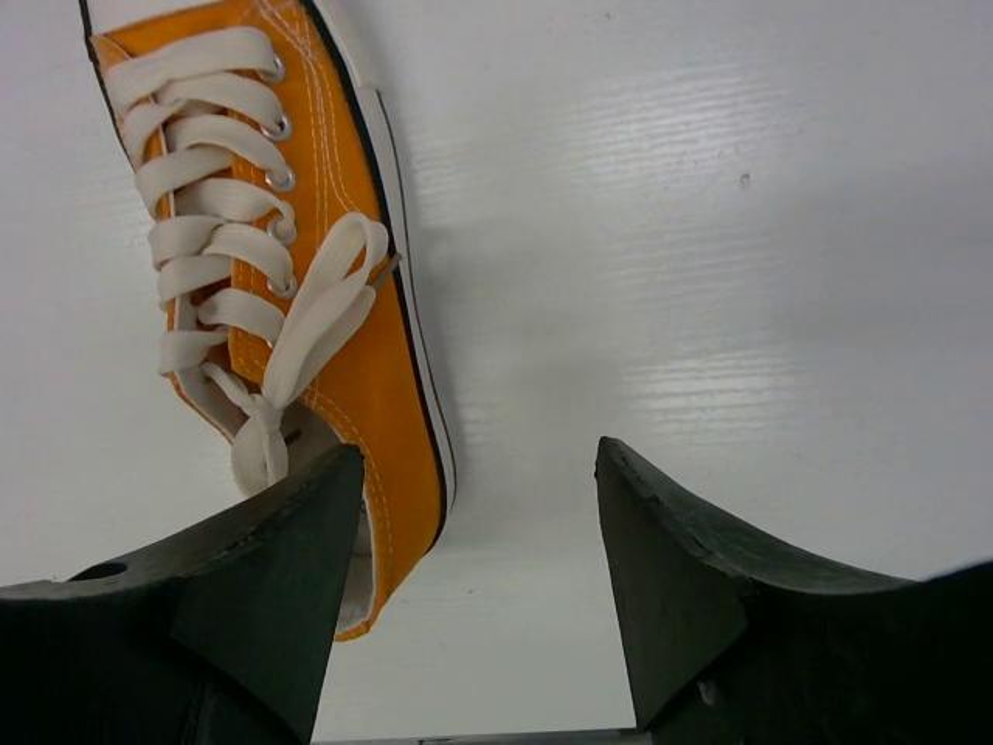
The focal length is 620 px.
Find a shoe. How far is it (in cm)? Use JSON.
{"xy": [245, 107], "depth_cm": 17.7}
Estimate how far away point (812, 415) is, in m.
0.24
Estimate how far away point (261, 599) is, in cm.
8.9
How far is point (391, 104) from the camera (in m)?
0.22
